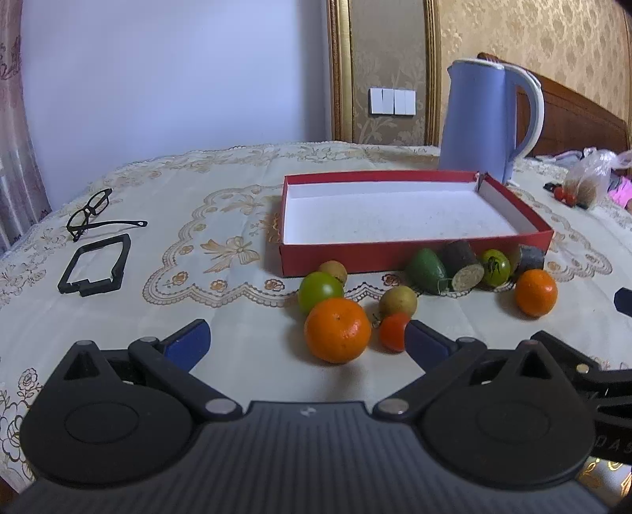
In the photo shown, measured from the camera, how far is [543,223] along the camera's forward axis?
0.274 meters

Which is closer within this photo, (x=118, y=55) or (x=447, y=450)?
(x=447, y=450)

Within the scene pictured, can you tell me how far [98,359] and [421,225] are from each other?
0.339 metres

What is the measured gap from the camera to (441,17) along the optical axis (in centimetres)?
76.9

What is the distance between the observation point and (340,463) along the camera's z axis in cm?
4.4

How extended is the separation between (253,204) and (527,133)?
0.467 meters

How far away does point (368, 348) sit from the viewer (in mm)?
195

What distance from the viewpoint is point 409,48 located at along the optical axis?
79.3 cm

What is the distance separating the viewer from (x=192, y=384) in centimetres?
6.9

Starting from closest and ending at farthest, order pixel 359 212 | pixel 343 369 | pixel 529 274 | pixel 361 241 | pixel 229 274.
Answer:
pixel 343 369 → pixel 529 274 → pixel 229 274 → pixel 361 241 → pixel 359 212

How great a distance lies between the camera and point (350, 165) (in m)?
0.548

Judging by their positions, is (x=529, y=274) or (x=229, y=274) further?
(x=229, y=274)

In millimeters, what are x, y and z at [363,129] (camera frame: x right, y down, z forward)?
(189, -410, 927)

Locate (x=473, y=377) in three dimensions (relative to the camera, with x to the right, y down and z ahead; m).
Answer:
(0.054, 0.041, 0.078)

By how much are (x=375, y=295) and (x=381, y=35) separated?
3.051 ft

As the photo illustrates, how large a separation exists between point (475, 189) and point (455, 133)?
0.114 metres

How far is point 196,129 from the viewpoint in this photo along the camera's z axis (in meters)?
0.915

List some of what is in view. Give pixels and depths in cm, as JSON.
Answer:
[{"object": "red tomato", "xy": [392, 331], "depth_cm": 18.6}, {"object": "green tomato", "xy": [318, 290], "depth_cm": 21.0}, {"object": "blue kettle", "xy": [487, 118], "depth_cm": 39.2}, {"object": "empty red tray", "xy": [384, 255], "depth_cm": 25.4}, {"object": "brownish fruit", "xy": [398, 300], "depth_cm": 20.3}]
